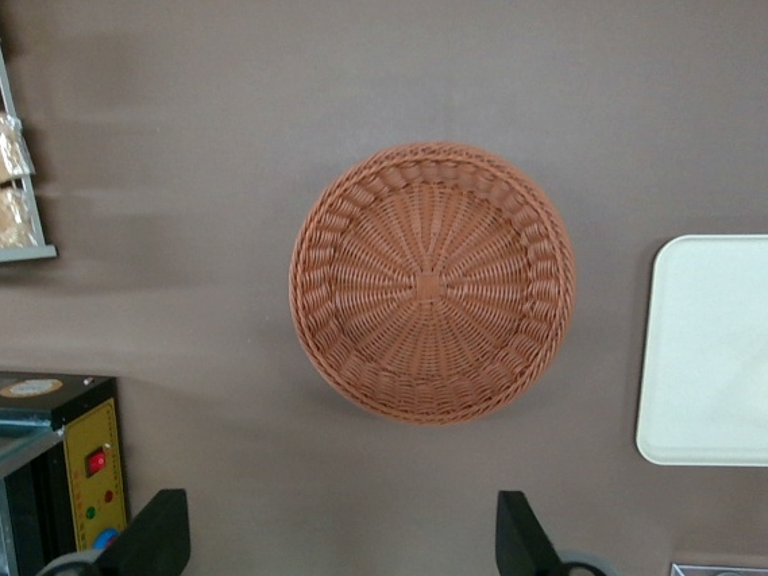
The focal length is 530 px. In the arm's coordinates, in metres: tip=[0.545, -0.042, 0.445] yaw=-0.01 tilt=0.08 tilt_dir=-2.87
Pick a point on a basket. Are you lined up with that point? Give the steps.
Basket: at (431, 275)
Spot straight below the gripper: (403, 305)
Offset right in the picture ≈ 0.031 m
Offset up in the picture ≈ 0.032 m
Picture right, in the arm's axes = (cos(yaw), sin(yaw)) = (cos(-0.01), sin(-0.01)) = (1.000, -0.010)
Picture up, in the arm's axes = (-sin(yaw), cos(yaw)) = (0.010, 1.000)
Move = offset right × picture right + offset up × picture up = 0.031 × (1.000, -0.010) + 0.032 × (0.010, 1.000) = (0.031, 0.032) m
Goal = tip + move = (0.545, -0.042) + (0.031, 0.032) = (0.576, -0.010) m
Distance to move = √(0.031² + 0.032²) = 0.045 m
Lined up (within 0.02 m)? 0.045 ≥ 0.02, so no
